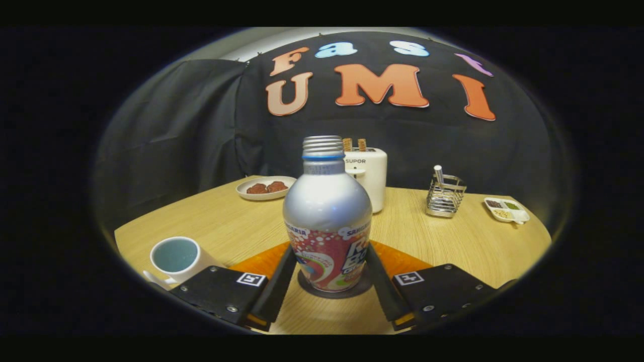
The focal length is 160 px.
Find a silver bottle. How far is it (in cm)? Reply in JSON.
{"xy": [327, 216], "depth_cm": 9.7}
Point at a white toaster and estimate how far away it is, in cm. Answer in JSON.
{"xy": [371, 176], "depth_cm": 32.6}
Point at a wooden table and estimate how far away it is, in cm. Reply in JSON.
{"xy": [226, 221], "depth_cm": 35.4}
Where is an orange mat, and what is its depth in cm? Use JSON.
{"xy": [254, 265], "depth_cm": 9.7}
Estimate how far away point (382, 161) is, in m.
0.321
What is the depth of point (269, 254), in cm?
11.8
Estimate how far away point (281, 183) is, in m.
0.565
